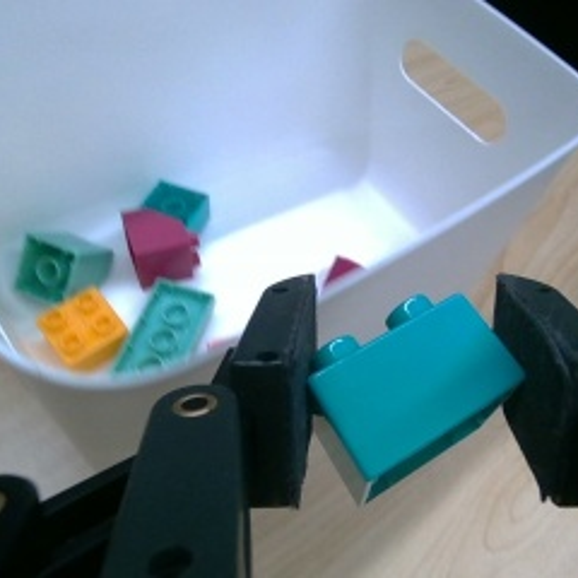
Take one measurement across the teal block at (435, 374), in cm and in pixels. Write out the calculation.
Actual span ≈ 3.3 cm
Edge pixels: (339, 439), (495, 335)
Span in the image = √((495 − 339)² + (439 − 335)²) = 187 px
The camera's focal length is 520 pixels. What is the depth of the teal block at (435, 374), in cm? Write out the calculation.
Depth = focal length × actual span ÷ span in the image = 520 × 3.3 ÷ 187 = 9.2 cm
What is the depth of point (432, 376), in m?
0.088
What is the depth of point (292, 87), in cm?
33.4
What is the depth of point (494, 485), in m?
0.279
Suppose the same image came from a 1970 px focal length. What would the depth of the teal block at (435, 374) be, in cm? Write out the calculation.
Depth = focal length × actual span ÷ span in the image = 1970 × 3.3 ÷ 187 = 34.8 cm
